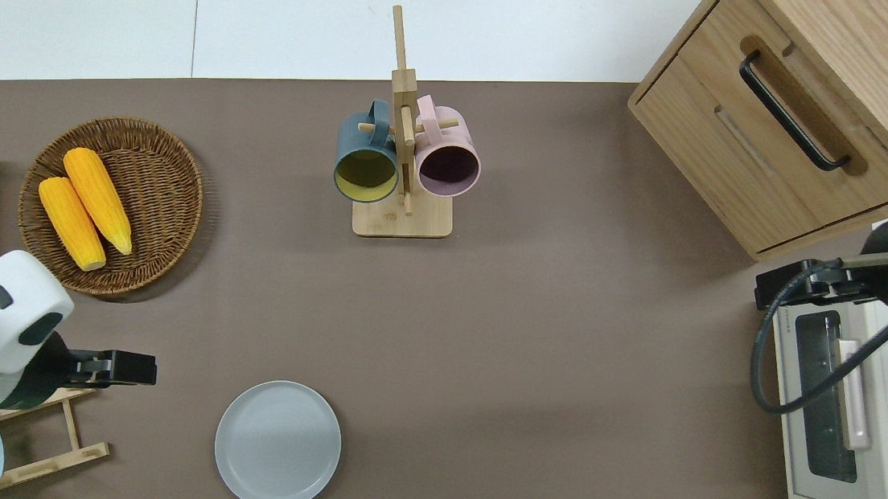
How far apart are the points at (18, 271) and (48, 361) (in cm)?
8.2
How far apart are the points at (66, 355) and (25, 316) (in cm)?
8.5
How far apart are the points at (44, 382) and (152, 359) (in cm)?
9.7
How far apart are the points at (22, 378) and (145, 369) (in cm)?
11.1
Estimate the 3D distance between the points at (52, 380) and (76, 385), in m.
0.045
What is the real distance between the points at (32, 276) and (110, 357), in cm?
10.4
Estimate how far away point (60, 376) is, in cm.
47.4
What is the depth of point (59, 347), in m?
0.475
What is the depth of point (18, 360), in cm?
41.5
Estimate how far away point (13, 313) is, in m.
0.407
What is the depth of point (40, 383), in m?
0.456
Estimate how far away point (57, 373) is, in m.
0.470
